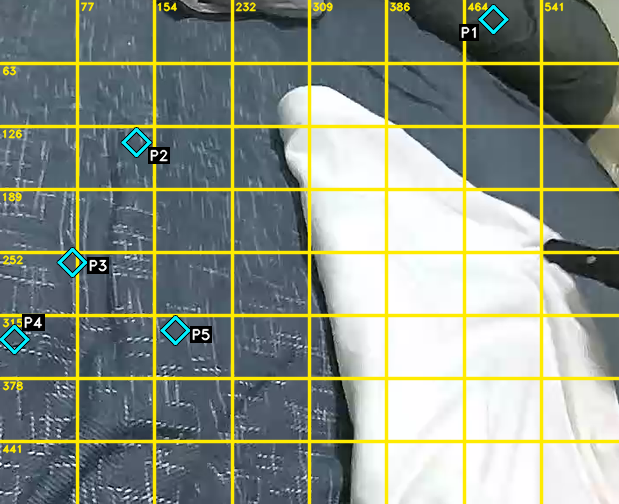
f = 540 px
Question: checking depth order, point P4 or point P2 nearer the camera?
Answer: point P4

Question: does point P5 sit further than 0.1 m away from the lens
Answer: yes

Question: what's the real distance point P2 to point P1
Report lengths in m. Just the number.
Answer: 0.854

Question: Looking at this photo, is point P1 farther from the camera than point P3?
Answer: yes

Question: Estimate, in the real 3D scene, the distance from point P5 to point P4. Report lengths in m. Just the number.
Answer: 0.054

